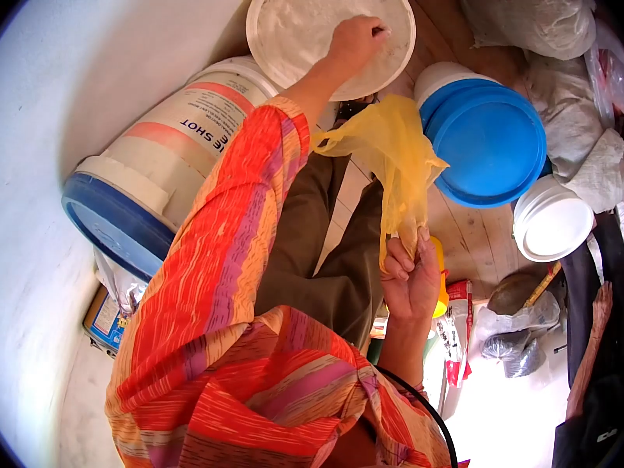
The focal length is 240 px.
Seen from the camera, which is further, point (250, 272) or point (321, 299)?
point (321, 299)

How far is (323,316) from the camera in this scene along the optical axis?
1.563ft

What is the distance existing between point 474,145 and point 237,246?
0.495 metres

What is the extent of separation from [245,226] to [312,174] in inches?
18.26

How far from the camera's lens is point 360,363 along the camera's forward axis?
20.8 centimetres

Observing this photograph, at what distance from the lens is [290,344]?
20.6 cm

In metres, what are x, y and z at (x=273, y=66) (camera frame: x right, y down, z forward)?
(-0.082, -0.354, 0.413)

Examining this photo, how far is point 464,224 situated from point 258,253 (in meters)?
1.141

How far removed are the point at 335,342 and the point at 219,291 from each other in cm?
12.7

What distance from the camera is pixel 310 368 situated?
0.174 m

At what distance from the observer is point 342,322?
484 mm

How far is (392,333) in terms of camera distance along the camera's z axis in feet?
0.937

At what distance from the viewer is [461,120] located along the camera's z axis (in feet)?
1.170

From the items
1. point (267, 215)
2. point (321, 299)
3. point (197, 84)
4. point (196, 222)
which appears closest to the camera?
point (196, 222)

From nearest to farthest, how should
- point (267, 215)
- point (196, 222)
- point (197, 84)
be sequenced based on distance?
point (196, 222) → point (267, 215) → point (197, 84)

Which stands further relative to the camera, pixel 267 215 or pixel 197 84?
pixel 197 84

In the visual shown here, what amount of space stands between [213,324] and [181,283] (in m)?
0.035

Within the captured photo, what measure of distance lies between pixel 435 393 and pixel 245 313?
1.928 meters

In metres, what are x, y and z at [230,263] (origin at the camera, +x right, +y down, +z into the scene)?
(-0.058, 0.021, 0.161)

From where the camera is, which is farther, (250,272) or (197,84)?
(197,84)

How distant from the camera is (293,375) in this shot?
0.168 m

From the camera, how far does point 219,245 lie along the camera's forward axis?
6.49 inches

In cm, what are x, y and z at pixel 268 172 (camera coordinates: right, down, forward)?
(-4.3, -6.1, 23.0)
